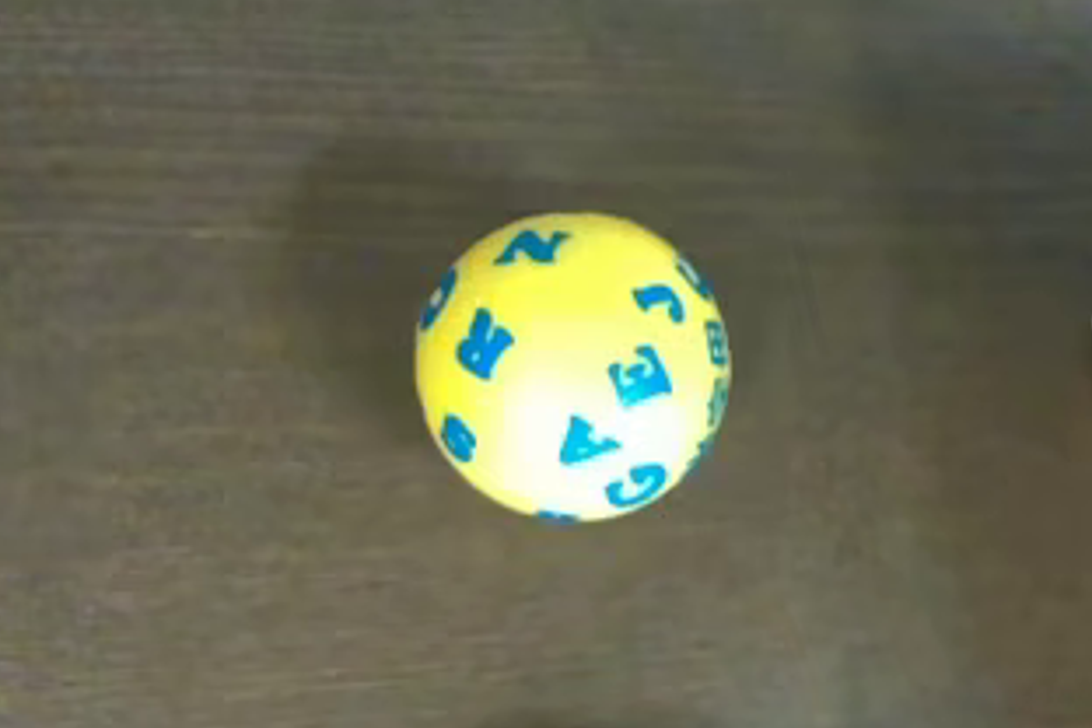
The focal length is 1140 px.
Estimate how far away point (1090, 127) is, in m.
0.312
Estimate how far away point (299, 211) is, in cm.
27.9
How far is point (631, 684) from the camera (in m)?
0.273
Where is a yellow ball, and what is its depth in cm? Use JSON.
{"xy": [572, 323], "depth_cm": 21.6}
